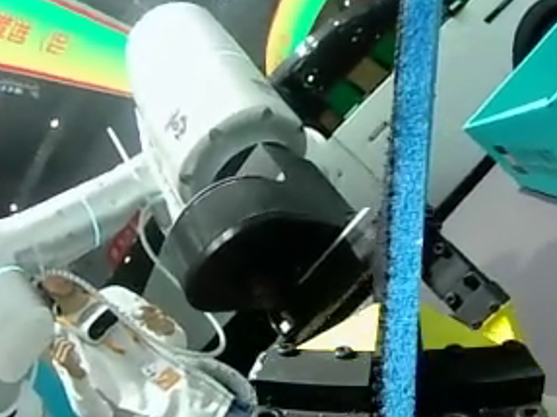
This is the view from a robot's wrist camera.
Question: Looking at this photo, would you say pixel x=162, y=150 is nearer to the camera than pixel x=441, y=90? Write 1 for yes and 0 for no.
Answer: 1

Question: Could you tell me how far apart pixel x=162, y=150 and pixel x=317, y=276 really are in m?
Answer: around 0.13 m

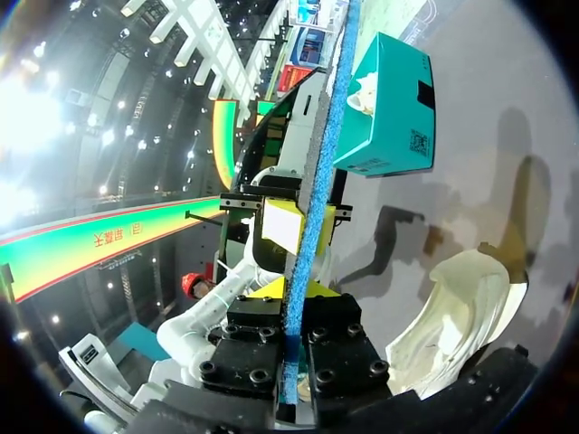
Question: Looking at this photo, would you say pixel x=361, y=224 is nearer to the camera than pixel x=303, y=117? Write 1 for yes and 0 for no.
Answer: 1

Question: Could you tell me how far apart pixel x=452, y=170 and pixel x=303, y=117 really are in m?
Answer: around 2.54 m

